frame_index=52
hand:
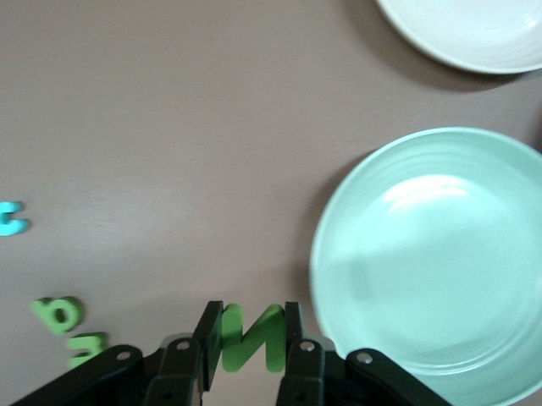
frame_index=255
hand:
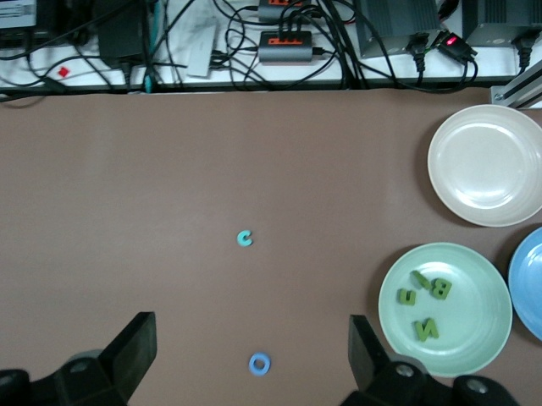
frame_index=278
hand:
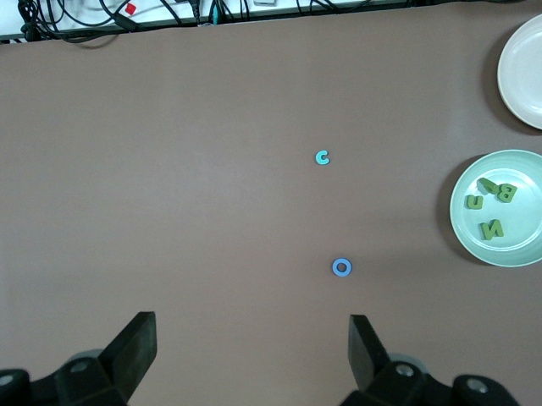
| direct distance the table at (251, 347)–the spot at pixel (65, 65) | 65 cm. |
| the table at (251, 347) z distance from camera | 62 cm. |
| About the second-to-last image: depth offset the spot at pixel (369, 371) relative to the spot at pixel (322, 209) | -43 cm. |
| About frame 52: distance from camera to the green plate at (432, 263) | 25 cm. |
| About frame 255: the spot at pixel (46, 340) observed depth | 55 cm. |
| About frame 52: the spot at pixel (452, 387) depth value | 24 cm. |
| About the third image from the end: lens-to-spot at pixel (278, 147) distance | 25 cm. |
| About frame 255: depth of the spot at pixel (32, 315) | 55 cm. |
